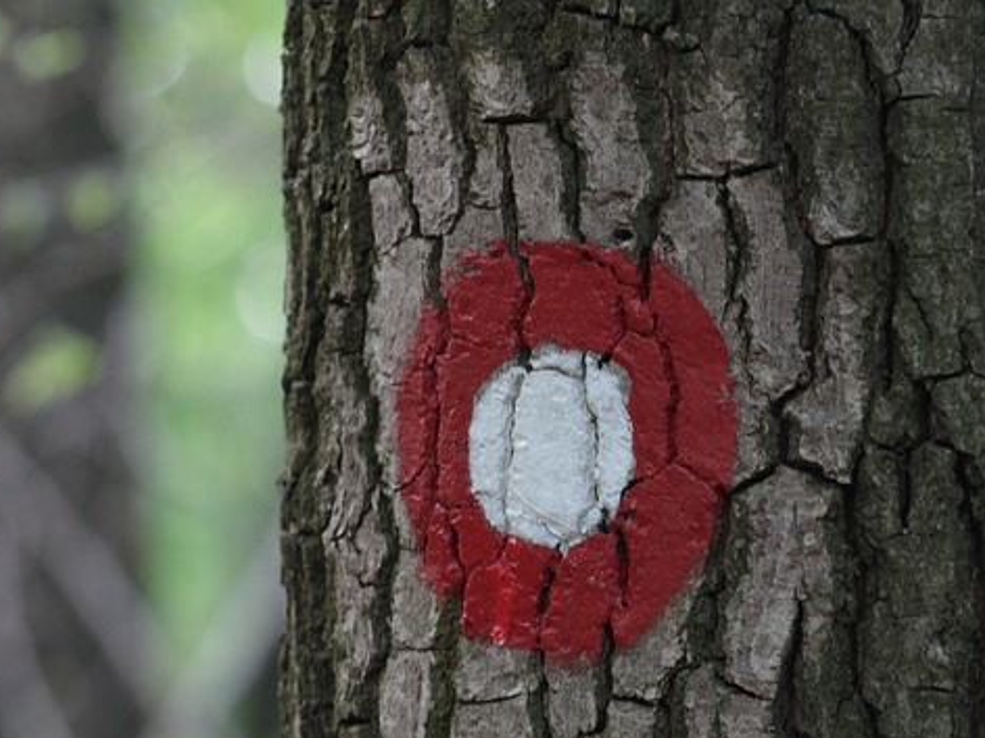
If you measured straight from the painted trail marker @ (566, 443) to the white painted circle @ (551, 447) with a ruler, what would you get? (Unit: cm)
My estimate is 0.5 cm.

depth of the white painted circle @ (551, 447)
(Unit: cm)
Its depth is about 70.5 cm.

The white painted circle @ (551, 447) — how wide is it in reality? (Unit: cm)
Just about 5.0 cm.

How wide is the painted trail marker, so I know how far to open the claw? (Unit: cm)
It measures about 10.0 cm.

